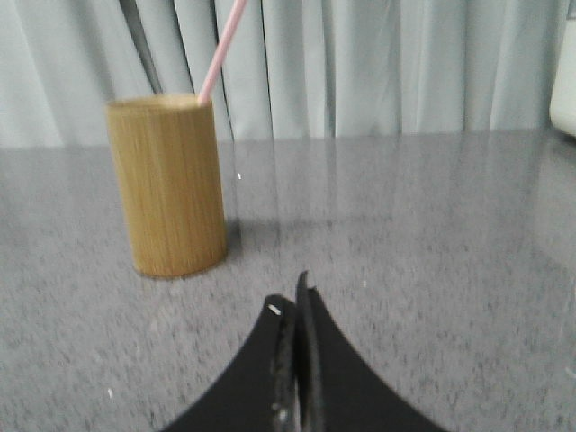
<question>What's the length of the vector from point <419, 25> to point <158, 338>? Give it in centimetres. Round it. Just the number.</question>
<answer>60</answer>
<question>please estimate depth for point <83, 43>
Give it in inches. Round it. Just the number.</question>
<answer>29</answer>
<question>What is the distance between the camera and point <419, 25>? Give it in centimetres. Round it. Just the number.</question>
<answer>68</answer>
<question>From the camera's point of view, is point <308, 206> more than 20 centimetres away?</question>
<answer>Yes.</answer>
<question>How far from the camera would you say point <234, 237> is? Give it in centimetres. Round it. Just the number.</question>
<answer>42</answer>
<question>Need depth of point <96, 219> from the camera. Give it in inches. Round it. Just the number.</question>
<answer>19</answer>
